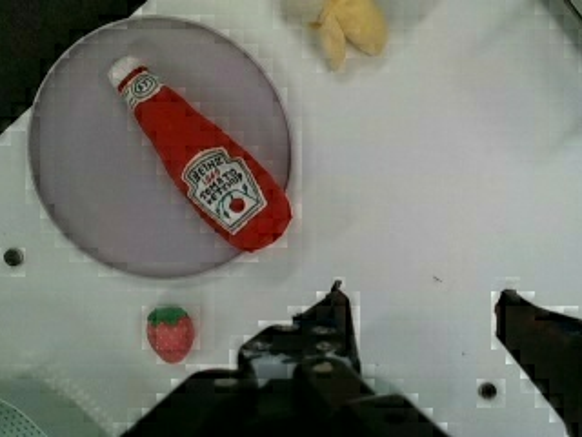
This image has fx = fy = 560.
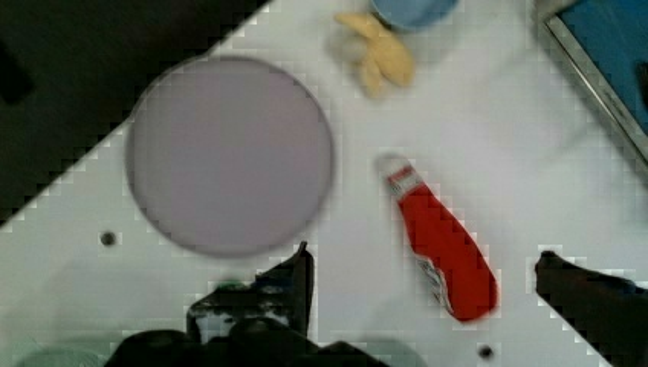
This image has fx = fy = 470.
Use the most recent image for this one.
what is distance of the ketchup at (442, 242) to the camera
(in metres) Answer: 0.543 meters from the camera.
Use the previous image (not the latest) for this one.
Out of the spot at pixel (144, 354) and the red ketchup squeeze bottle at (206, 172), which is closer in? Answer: It's the red ketchup squeeze bottle at (206, 172).
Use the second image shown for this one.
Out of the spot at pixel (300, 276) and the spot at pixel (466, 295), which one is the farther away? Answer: It would be the spot at pixel (466, 295).
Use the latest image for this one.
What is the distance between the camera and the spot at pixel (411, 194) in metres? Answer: Maybe 0.546 meters.
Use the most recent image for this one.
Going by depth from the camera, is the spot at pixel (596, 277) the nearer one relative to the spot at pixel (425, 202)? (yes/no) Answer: Yes
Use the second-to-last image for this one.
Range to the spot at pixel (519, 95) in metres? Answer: Approximately 0.548 meters.
